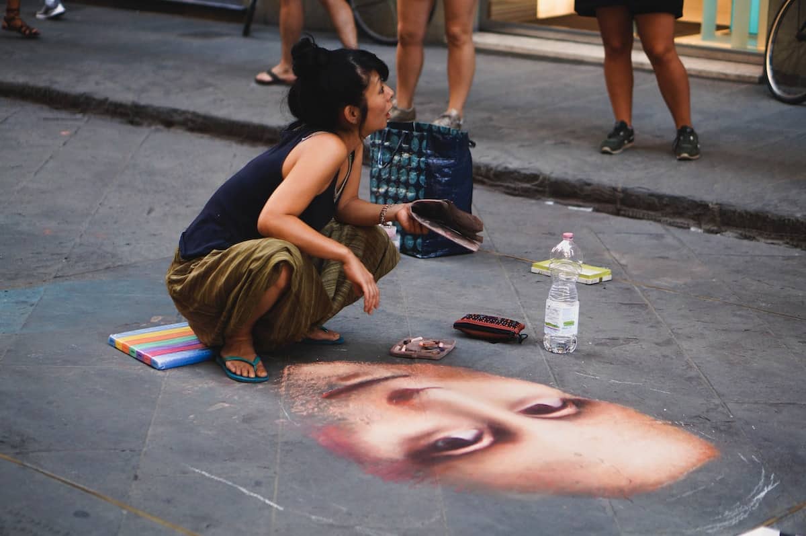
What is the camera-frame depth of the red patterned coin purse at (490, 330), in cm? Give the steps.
Opposite edges: (453, 323), (527, 334)
Real size across the view ≈ 27.2 cm
Size in the image = sqrt((527 - 453)^2 + (334 - 323)^2) = 75 px
Focal length ≈ 1090 px
Depth = focal length * real size / size in the image = 1090 * 27.2 / 75 = 395.3 cm
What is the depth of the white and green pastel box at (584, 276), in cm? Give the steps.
Opposite edges: (532, 263), (611, 279)
Real size across the view ≈ 34.3 cm
Size in the image = sqrt((611 - 532)^2 + (279 - 263)^2) = 81 px
Depth = focal length * real size / size in the image = 1090 * 34.3 / 81 = 461.6 cm
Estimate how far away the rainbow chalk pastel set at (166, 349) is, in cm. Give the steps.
Opposite edges: (108, 339), (213, 353)
Real size across the view ≈ 36.2 cm
Size in the image = sqrt((213 - 108)^2 + (353 - 339)^2) = 106 px
Depth = focal length * real size / size in the image = 1090 * 36.2 / 106 = 372.2 cm
